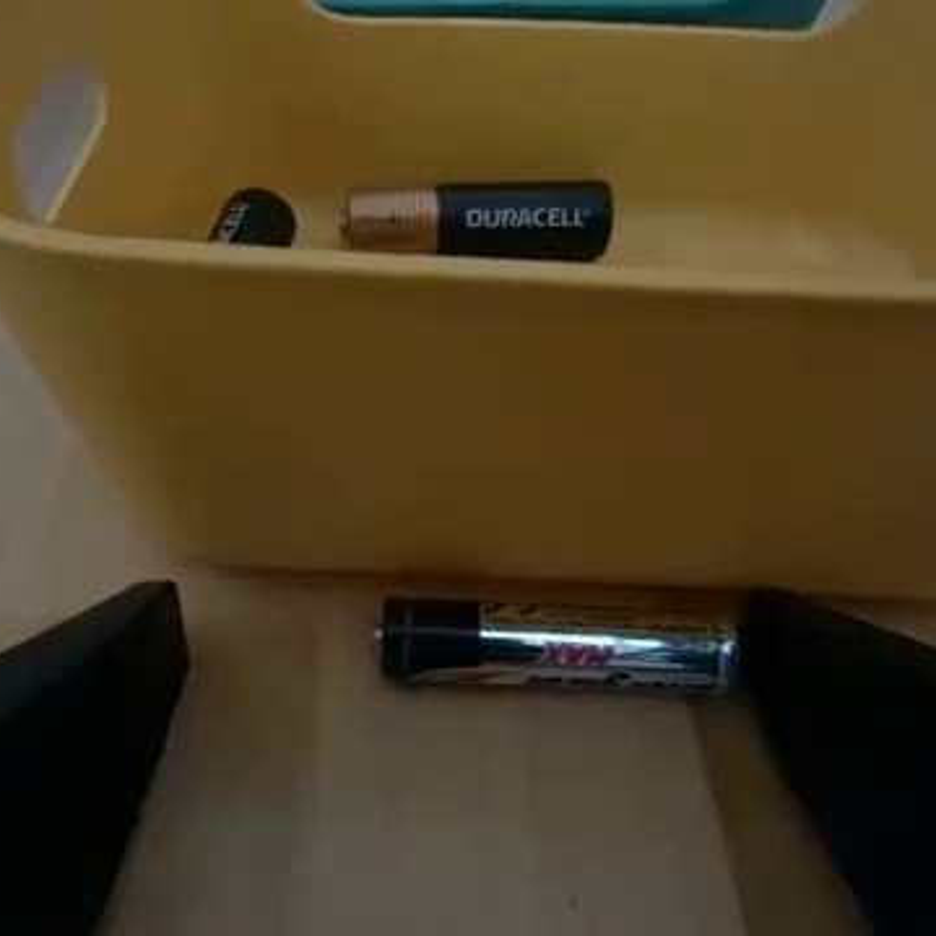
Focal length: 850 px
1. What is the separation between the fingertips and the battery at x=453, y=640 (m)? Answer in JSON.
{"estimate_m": 0.012}
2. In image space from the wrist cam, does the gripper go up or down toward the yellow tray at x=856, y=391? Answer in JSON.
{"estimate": "up"}
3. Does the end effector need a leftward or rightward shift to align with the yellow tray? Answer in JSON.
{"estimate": "right"}
